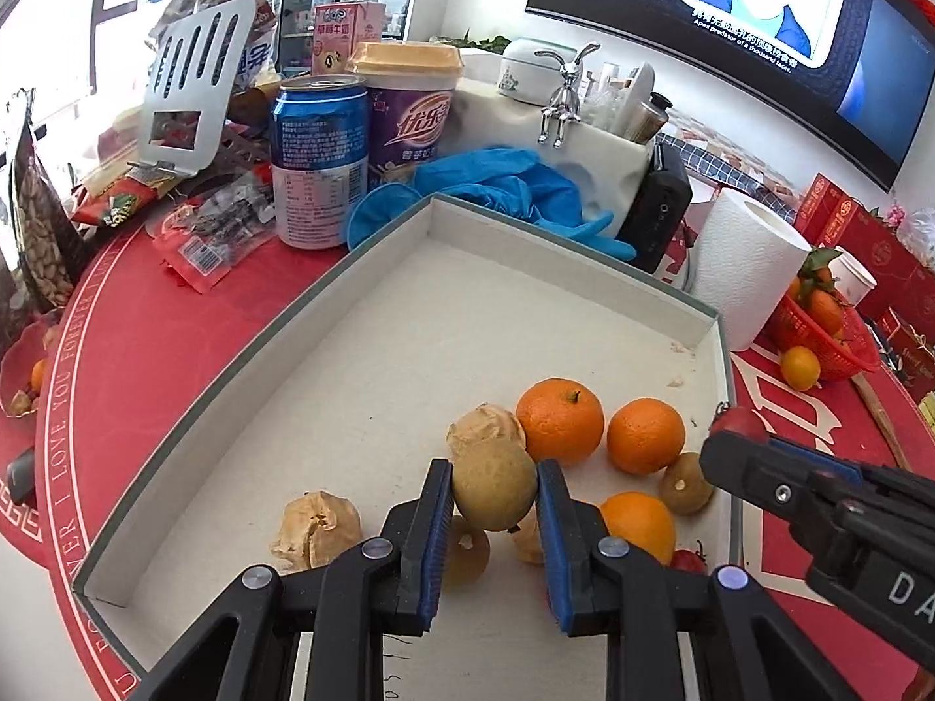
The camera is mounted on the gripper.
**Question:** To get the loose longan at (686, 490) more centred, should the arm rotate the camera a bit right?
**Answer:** Yes

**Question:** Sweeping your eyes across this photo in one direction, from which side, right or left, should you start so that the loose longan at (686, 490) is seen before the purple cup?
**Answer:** Right

